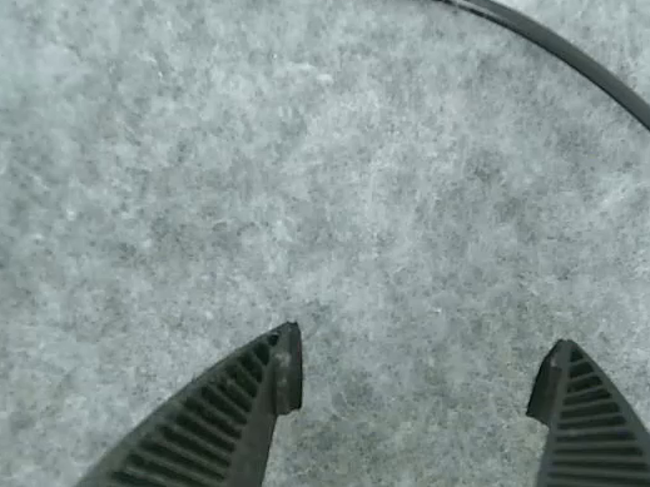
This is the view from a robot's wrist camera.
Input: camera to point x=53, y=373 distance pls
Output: It's 12.0 cm away.
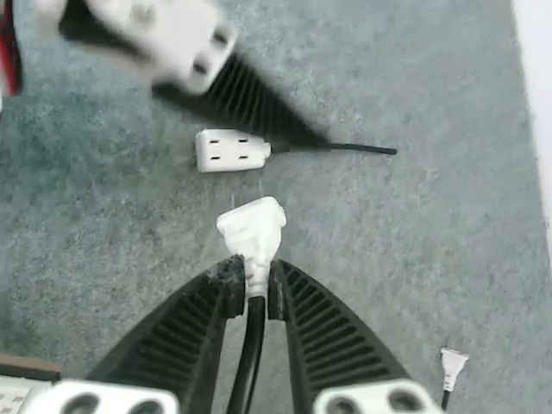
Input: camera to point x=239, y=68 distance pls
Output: It's 11.9 cm away.
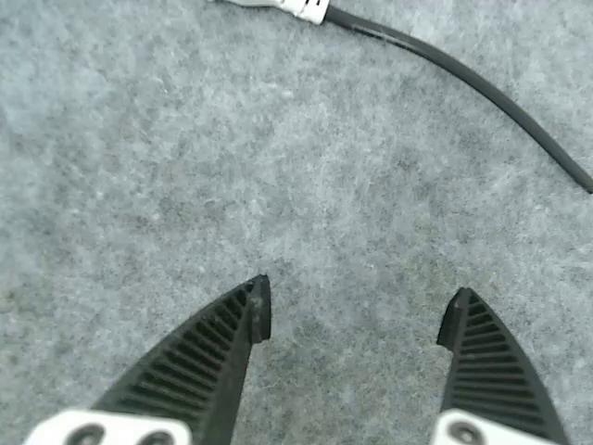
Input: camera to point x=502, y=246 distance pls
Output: It's 15.3 cm away.
